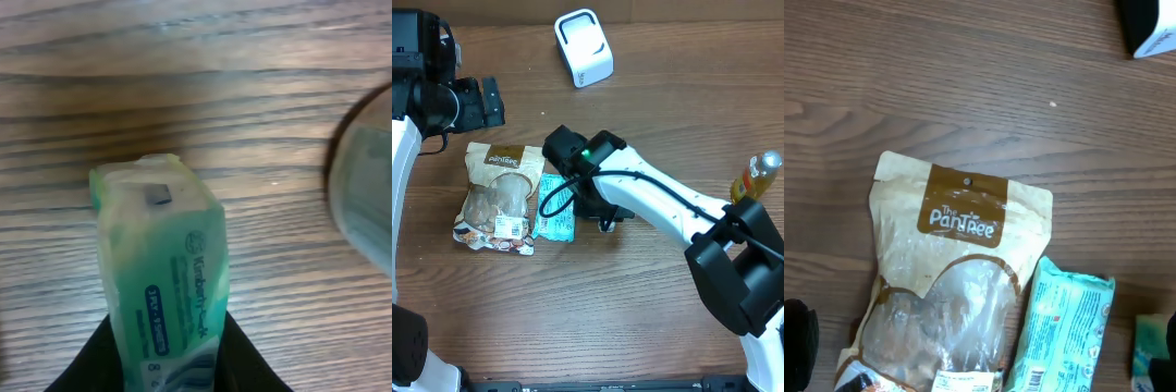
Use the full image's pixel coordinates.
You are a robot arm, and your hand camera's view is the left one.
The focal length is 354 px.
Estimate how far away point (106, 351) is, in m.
0.066
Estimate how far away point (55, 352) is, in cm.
13.3
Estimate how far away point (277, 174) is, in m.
0.121
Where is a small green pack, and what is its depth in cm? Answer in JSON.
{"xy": [160, 256], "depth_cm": 6.5}
